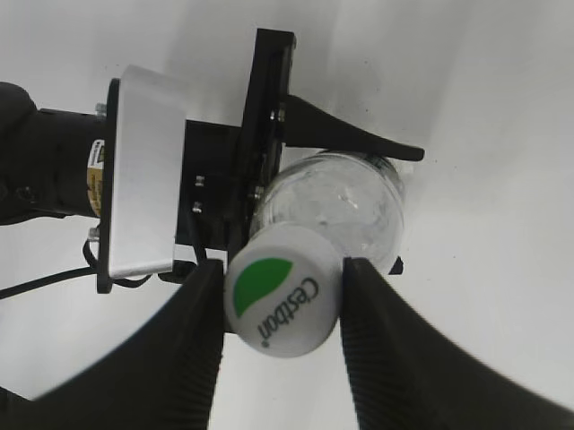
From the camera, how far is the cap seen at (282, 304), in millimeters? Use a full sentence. The cap seen at (282, 304) sits 112 millimeters from the camera.
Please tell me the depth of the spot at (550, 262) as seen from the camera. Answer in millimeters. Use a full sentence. In camera coordinates, the spot at (550, 262) has a depth of 248 millimeters.
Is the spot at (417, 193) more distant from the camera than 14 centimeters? Yes
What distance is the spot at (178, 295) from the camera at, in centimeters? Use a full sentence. Seen from the camera, the spot at (178, 295) lies at a depth of 9.6 centimeters.
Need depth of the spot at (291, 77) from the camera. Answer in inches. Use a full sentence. From where the picture was taken, the spot at (291, 77) is about 10.6 inches away.
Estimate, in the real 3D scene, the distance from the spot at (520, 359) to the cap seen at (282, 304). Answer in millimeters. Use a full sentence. The Euclidean distance from the spot at (520, 359) to the cap seen at (282, 304) measures 214 millimeters.
